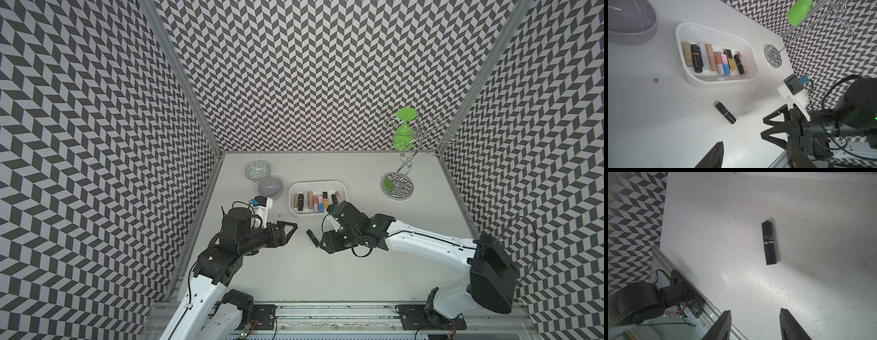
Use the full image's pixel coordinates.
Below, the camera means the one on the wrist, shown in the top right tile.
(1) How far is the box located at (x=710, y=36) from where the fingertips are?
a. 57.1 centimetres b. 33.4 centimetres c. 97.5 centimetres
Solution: b
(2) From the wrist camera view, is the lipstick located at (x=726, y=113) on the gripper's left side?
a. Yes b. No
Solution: a
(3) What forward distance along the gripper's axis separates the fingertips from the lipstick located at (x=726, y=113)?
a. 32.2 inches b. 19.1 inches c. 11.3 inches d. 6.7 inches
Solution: d
